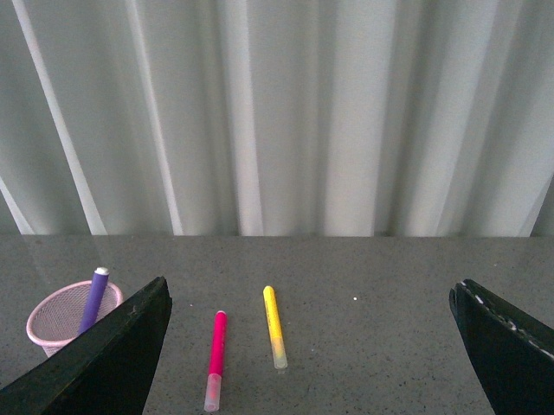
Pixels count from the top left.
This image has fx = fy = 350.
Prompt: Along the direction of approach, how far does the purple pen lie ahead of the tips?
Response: The purple pen is 18.8 cm ahead.

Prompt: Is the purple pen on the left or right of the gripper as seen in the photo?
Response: Left!

